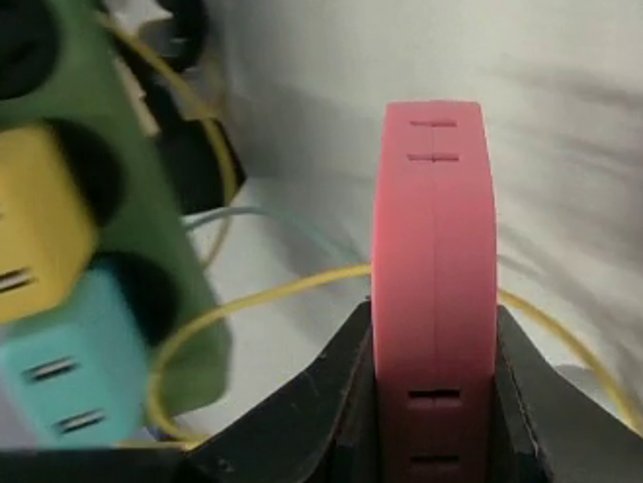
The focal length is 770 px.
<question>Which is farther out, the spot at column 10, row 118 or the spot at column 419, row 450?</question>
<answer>spot at column 10, row 118</answer>
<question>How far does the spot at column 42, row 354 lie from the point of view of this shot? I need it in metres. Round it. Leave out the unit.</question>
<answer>0.20</answer>
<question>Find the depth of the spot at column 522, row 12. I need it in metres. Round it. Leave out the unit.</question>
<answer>0.17</answer>
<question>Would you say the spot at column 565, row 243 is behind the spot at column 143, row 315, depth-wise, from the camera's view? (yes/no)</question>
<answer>No.</answer>
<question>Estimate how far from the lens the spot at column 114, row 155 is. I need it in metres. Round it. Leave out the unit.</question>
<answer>0.24</answer>
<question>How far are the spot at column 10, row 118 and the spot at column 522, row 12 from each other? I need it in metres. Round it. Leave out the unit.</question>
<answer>0.15</answer>
